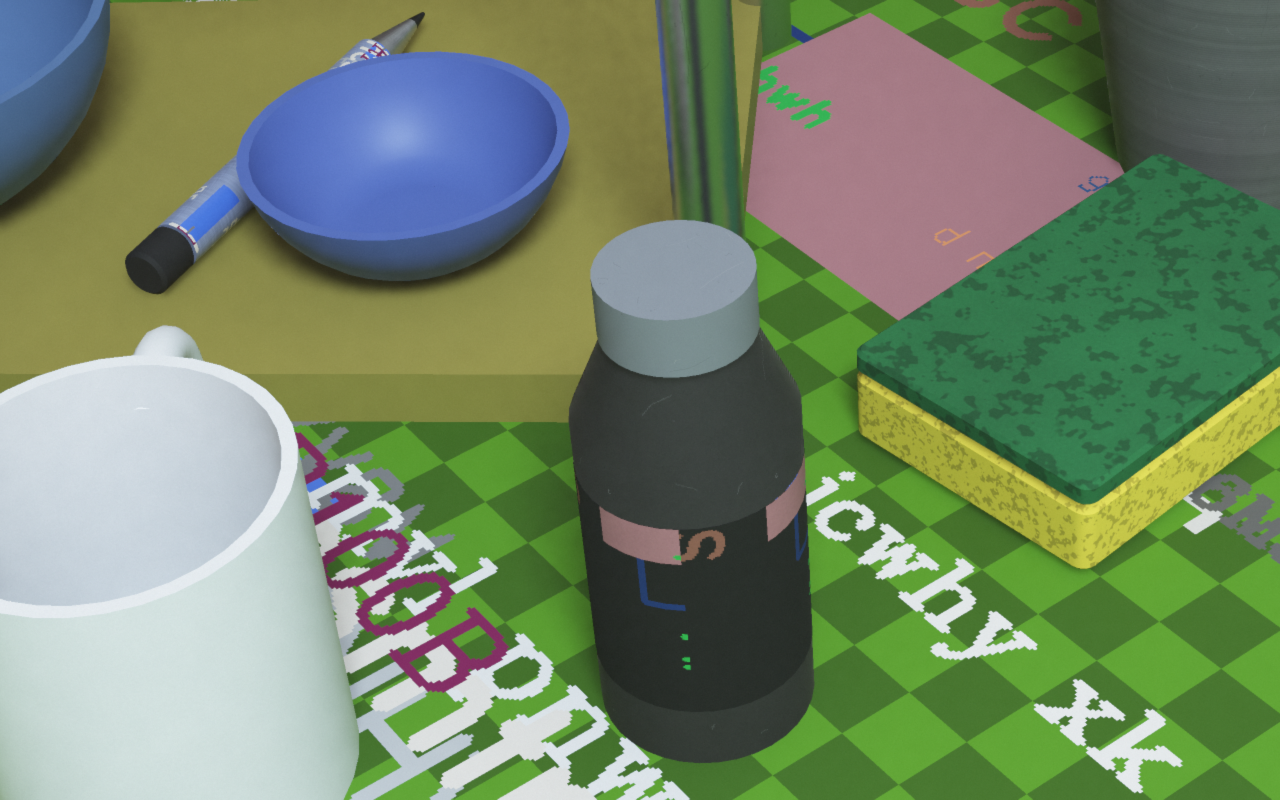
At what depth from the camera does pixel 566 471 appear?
1.886ft

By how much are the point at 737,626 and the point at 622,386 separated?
5.7 centimetres

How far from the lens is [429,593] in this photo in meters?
0.547

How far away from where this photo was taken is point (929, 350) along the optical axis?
0.558 meters

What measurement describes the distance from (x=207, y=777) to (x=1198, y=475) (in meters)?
0.225

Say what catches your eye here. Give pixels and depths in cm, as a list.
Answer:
- mug [191,646]: 44.8 cm
- bottle [692,499]: 45.8 cm

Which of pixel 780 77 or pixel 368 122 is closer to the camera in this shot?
pixel 368 122

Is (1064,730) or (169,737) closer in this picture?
(169,737)

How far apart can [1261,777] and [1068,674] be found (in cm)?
4.5

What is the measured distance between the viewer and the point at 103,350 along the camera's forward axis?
59.9 centimetres

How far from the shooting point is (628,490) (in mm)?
460

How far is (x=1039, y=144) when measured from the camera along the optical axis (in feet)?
2.168

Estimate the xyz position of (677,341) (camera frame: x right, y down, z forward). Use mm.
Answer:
(7, -10, 443)

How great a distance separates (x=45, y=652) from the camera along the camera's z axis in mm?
443

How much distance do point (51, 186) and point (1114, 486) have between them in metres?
0.293

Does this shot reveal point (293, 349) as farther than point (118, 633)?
Yes

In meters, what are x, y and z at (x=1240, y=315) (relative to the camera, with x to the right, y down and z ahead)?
(0.134, -0.019, 0.559)

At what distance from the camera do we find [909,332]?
1.849ft
